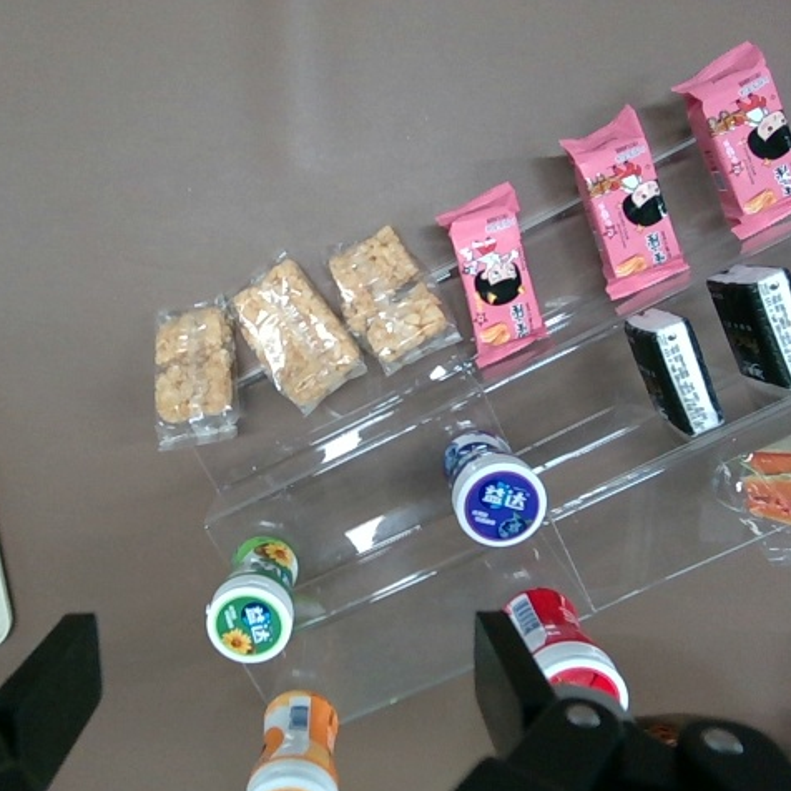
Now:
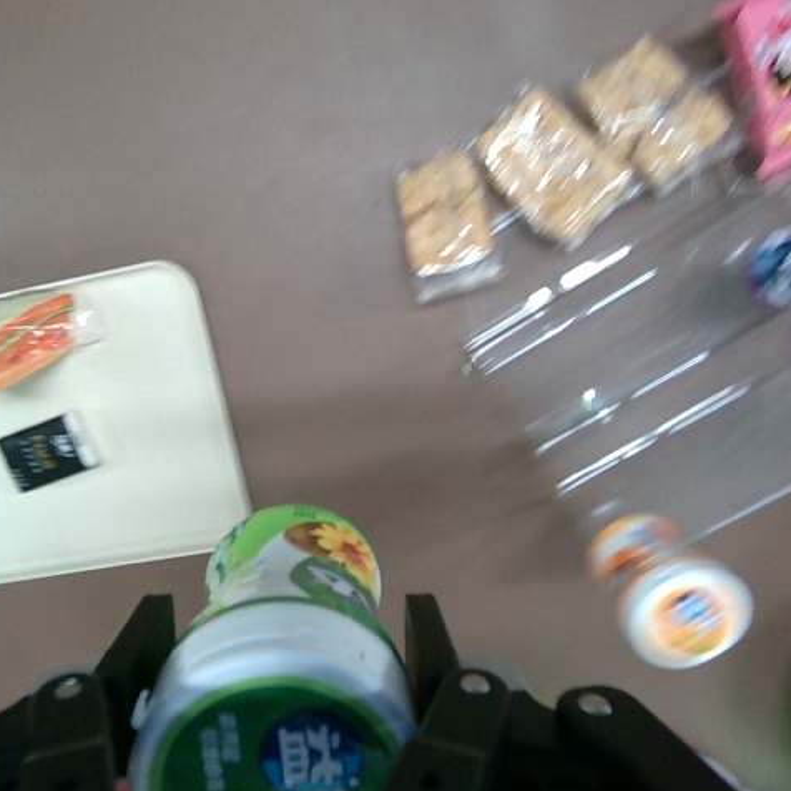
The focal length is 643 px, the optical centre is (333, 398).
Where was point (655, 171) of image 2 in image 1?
[380, 354]
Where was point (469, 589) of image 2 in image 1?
[221, 707]
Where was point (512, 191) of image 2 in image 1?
[260, 351]
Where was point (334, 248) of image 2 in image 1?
[103, 379]
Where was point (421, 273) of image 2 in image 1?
[163, 421]
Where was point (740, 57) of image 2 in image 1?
[457, 261]
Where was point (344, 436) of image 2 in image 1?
[107, 554]
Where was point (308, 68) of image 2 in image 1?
[84, 210]
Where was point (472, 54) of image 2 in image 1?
[238, 215]
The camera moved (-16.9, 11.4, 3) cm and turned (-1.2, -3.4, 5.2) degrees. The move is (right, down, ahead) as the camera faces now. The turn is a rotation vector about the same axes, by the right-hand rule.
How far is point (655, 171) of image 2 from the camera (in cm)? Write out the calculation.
Same point in image 1: (380, 354)
Lens distortion: small
With the camera's turn undone = (380, 354) rotated by (1.2, 3.4, -5.2) degrees = (414, 334)
Shift in x = 414 − 655 = -241 px
Pixels from centre = 414 − 333 = 81 px
Depth = (focal length × move right − pixels from centre × move ahead) / shift = (643 × (-16.9) − 81 × 3) / (-241) = (-10866.7 − 243) / (-241) = -11109.7 / (-241) = 46.1 cm
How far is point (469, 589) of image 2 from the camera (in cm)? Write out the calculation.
Same point in image 1: (221, 707)
Lens distortion: small
With the camera's turn undone = (221, 707) rotated by (1.2, 3.4, -5.2) degrees = (288, 695)
Shift in x = 288 − 469 = -181 px
Pixels from centre = 288 − 333 = -45 px
Depth = (focal length × move right − pixels from centre × move ahead) / shift = (643 × (-16.9) − (-45) × 3) / (-181) = (-10866.7 − (-135)) / (-181) = -10731.7 / (-181) = 59.3 cm
